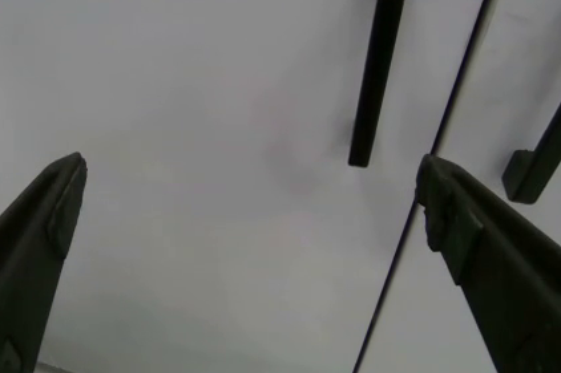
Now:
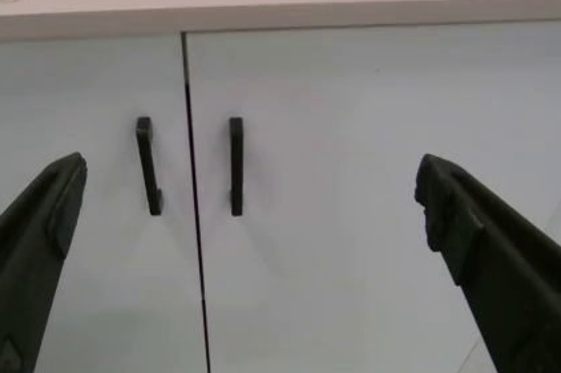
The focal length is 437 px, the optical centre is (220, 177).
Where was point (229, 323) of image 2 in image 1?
[395, 366]
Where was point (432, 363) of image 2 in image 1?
out of view
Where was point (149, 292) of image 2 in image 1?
[293, 290]
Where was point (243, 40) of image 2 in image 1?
out of view
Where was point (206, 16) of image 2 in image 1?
out of view
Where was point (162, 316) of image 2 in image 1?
[300, 328]
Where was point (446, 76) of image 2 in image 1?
out of view
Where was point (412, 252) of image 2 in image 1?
out of view
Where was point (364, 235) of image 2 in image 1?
out of view
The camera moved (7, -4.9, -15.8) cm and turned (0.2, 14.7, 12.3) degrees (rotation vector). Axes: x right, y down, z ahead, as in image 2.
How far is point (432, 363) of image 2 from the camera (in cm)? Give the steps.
Match in image 1: out of view, so can't triangulate
Depth by eye ≈ 61.3 cm
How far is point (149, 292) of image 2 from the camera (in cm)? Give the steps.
Match in image 1: (293, 290)
Lens distortion: small
Without the rotation = (293, 290) rotated by (-0.2, -14.7, -12.3) degrees = (203, 284)
Disparity in x = 203 − 149 = 54 px
Pixels from centre = 203 − 220 = -17 px
Depth = (focal length × move right − pixels from centre × move ahead) ÷ disparity = (437 × 7 − (-17) × (-15.8)) ÷ 54 = (3059 − 268.6) ÷ 54 = 2790.4 ÷ 54 = 51.7 cm
